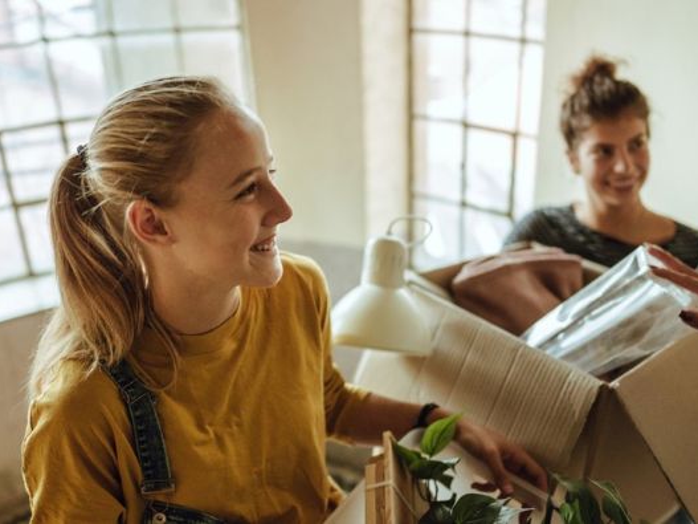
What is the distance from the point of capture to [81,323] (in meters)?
1.24

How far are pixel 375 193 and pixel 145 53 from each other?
0.99m

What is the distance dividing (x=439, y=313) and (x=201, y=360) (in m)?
0.45

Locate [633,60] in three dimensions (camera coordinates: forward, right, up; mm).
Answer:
(2240, 786, 556)

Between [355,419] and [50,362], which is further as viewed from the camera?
[355,419]

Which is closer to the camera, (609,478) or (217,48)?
(609,478)

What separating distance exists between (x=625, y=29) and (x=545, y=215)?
614mm

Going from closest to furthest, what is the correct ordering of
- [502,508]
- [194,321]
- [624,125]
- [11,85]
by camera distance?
[502,508] → [194,321] → [624,125] → [11,85]

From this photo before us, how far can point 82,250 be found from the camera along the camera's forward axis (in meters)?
1.24

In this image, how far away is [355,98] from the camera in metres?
2.88

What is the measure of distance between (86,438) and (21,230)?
74.7 inches

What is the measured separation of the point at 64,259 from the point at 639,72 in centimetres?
168

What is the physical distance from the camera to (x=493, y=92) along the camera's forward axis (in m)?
2.87

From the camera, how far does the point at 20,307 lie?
278 centimetres

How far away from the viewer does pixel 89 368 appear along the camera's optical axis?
121 cm

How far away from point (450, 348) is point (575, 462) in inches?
11.5

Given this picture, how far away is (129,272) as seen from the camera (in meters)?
1.27

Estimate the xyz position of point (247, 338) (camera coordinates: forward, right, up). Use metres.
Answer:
(1.38, -0.18, -0.13)

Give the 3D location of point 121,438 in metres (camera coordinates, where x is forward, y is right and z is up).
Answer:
(1.21, -0.35, -0.27)

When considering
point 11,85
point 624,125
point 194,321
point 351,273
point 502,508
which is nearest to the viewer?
point 502,508

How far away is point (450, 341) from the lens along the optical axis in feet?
4.78

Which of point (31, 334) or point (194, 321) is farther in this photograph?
point (31, 334)

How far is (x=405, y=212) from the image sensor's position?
3310 mm
